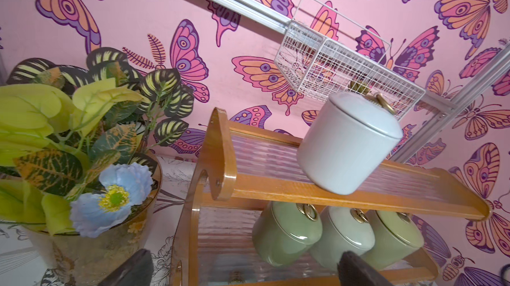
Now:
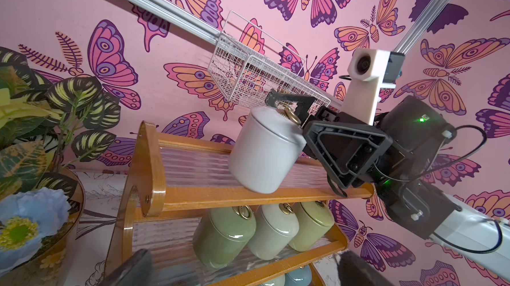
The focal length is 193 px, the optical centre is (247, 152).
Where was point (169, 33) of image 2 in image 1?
[239, 26]
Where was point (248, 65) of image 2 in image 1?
[320, 54]
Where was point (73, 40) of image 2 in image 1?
[159, 41]
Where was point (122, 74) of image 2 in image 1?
[196, 69]
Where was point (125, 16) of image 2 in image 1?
[202, 14]
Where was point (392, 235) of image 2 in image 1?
[508, 276]
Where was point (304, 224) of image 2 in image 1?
[382, 238]
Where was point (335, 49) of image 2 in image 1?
[434, 28]
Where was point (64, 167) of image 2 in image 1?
[147, 150]
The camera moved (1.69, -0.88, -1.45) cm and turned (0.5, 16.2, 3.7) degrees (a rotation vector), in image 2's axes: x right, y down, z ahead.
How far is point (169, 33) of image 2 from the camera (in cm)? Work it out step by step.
In image 1: (239, 26)
Lens distortion: small, but non-square pixels can throw off triangulation
Depth ≈ 41.0 cm
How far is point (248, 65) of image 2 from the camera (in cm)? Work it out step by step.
In image 1: (320, 54)
Lens distortion: small, but non-square pixels can throw off triangulation
Depth ≈ 52.1 cm
